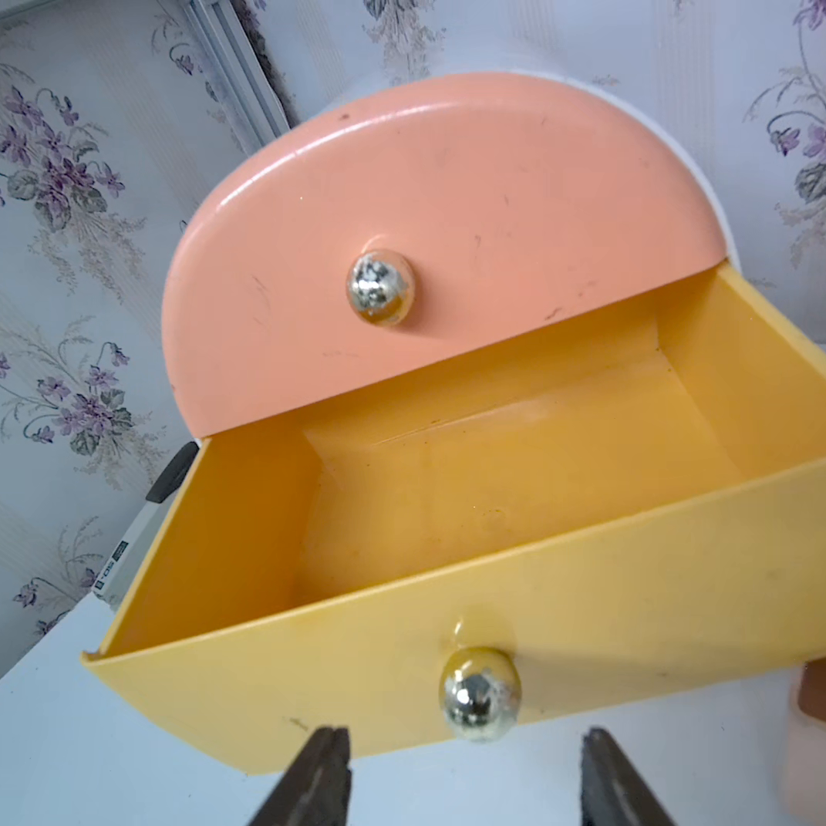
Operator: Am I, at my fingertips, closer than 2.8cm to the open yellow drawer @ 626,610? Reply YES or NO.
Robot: NO
